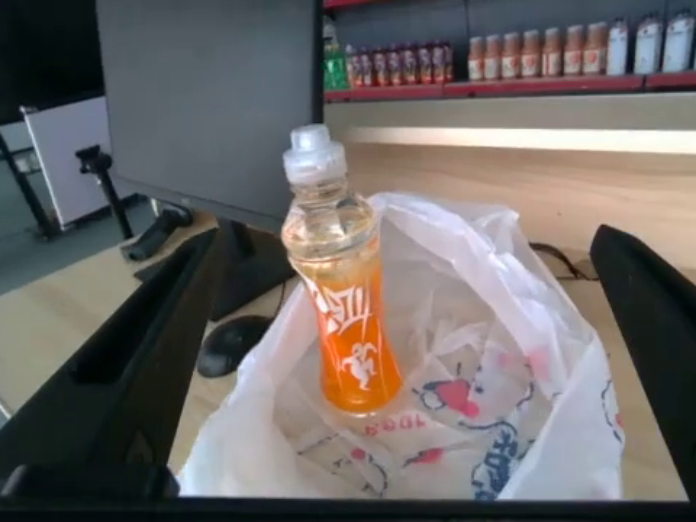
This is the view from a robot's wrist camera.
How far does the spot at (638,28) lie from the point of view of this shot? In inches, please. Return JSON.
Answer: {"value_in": 61.6}
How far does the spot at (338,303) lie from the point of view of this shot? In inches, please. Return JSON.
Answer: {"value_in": 12.9}
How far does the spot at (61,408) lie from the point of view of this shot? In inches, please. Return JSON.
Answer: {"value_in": 2.8}
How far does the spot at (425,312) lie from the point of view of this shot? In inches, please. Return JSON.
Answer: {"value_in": 18.6}
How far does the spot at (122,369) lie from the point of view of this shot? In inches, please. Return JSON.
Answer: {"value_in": 3.4}
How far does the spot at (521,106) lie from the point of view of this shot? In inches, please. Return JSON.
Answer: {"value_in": 20.4}
